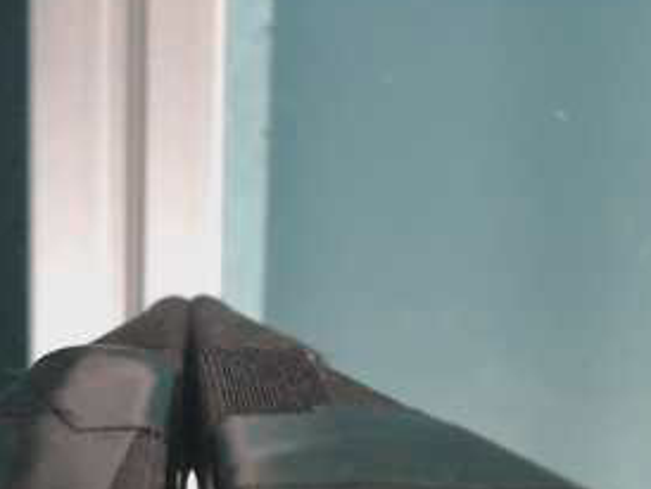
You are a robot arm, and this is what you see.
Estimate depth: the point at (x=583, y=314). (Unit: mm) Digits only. 287
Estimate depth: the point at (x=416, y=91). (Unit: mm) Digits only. 276
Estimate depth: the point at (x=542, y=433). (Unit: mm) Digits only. 291
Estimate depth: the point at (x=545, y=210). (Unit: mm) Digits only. 283
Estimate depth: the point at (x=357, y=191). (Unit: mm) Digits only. 279
